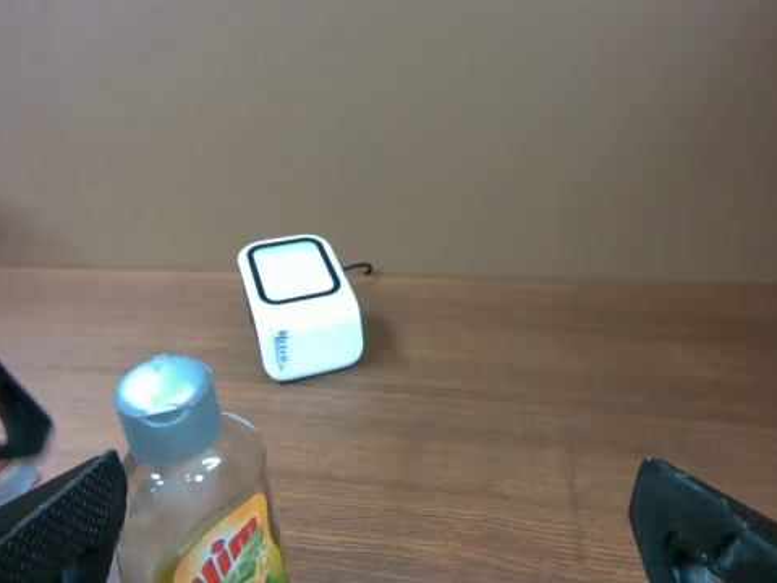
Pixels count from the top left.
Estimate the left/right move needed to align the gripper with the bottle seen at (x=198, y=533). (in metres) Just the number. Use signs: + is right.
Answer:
-0.062
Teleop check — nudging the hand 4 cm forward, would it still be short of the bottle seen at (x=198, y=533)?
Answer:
Yes.
